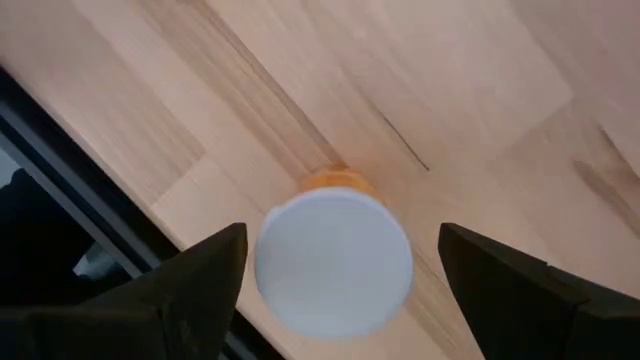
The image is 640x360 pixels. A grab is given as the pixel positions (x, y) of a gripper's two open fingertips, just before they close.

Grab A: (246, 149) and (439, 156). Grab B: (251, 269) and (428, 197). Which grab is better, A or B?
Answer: B

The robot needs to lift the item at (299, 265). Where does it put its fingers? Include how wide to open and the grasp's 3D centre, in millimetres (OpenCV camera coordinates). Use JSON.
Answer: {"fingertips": [[245, 224], [427, 240]], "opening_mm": 67, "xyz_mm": [6, 19, 120]}

